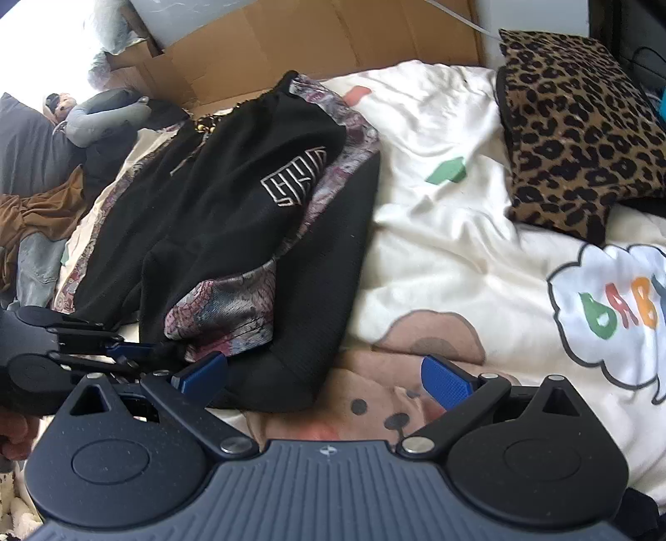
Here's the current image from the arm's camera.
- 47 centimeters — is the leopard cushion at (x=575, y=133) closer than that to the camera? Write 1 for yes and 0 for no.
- 1
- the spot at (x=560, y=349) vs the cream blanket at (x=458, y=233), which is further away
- The cream blanket at (x=458, y=233).
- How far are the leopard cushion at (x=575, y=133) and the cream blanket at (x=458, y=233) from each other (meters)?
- 0.163 meters.
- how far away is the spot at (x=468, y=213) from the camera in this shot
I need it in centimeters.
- 23.1 centimeters.
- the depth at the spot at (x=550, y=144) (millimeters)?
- 213 millimeters.
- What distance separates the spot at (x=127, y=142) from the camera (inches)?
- 22.5 inches.
